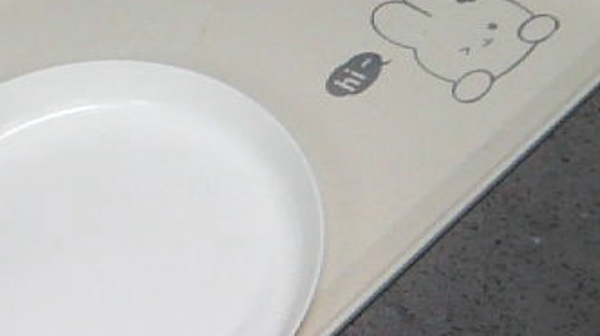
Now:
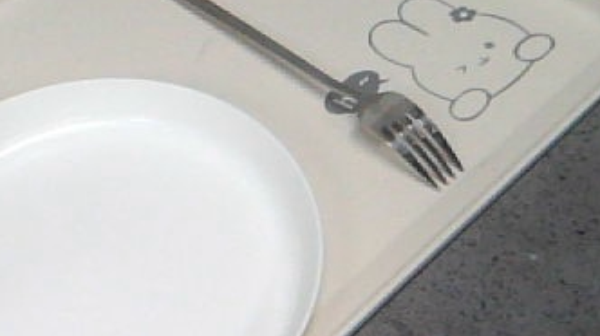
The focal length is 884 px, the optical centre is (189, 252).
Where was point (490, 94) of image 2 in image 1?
[493, 76]
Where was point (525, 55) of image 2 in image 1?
[528, 36]
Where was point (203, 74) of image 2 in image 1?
[203, 57]
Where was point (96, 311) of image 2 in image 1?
[96, 296]
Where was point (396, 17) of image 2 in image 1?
out of view
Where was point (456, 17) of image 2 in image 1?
out of view
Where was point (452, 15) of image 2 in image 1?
out of view
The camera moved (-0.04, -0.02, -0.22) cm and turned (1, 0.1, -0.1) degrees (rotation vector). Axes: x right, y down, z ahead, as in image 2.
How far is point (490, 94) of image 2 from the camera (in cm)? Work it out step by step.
In image 1: (493, 76)
Lens distortion: small
Without the rotation = (493, 76) rotated by (-1, -0.1, 0.1) degrees = (491, 93)
Shift in x = 491 - 490 = 1 px, too small to triangulate
Depth ≈ 39.2 cm
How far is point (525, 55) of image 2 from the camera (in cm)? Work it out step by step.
In image 1: (528, 36)
Lens distortion: small
Without the rotation = (528, 36) rotated by (-1, -0.1, 0.1) degrees = (525, 53)
Shift in y = 53 - 55 = -2 px, too small to triangulate
Depth ≈ 40.3 cm
